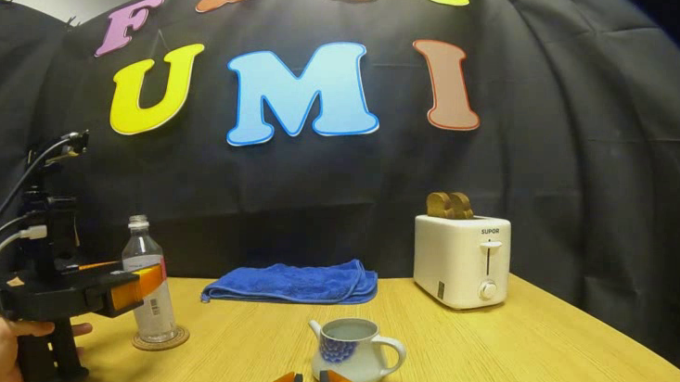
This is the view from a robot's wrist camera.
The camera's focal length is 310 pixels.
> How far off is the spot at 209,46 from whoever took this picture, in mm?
683
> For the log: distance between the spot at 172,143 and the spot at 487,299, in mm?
786
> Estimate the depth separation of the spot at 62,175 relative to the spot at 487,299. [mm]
176
